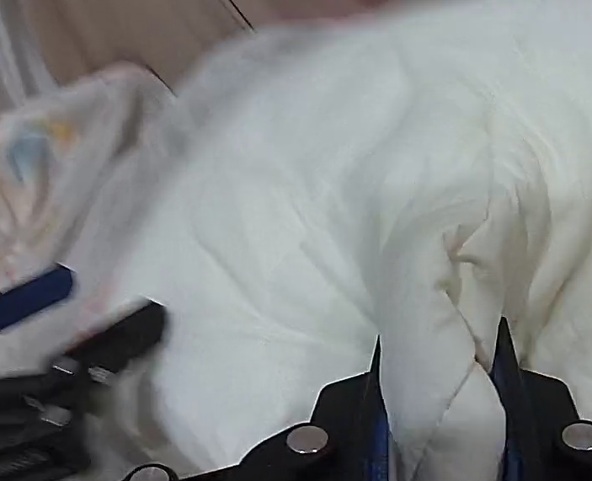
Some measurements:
Which one is deeper in the image, the spot at pixel (x=386, y=134) or the spot at pixel (x=416, y=24)? Answer in a sentence.
Answer: Out of the spot at pixel (x=416, y=24) and the spot at pixel (x=386, y=134), the one further from the camera is the spot at pixel (x=416, y=24).
How far does the spot at pixel (x=277, y=355) sit from the spot at pixel (x=197, y=18)? Answer in a sentence.
Answer: The spot at pixel (x=277, y=355) lies at a distance from the spot at pixel (x=197, y=18) of about 61.0 cm.
What's the depth to the spot at pixel (x=197, y=18)? Answer in a sentence.
Answer: From the lens, the spot at pixel (x=197, y=18) is about 65.2 cm away.
What's the depth of the spot at pixel (x=106, y=58) in this frame? Answer in a sentence.
Answer: Looking through the camera, the spot at pixel (x=106, y=58) is about 79.2 cm away.
What distance separates the spot at pixel (x=126, y=48) from the camera? Answer in a sentence.
Answer: Measured from the camera, the spot at pixel (x=126, y=48) is 75.5 cm away.
Estimate depth: the spot at pixel (x=457, y=360). Answer in a sentence.
Answer: From the lens, the spot at pixel (x=457, y=360) is about 8.7 cm away.
Is the gap between the camera and the spot at pixel (x=277, y=355) smaller than 10 cm? (yes/no)
Answer: no
If I drew a straight line from the spot at pixel (x=106, y=58) to the spot at pixel (x=386, y=134), how long would it be? Answer in a sentence.
Answer: The direct distance between the spot at pixel (x=106, y=58) and the spot at pixel (x=386, y=134) works out to 76.1 cm.
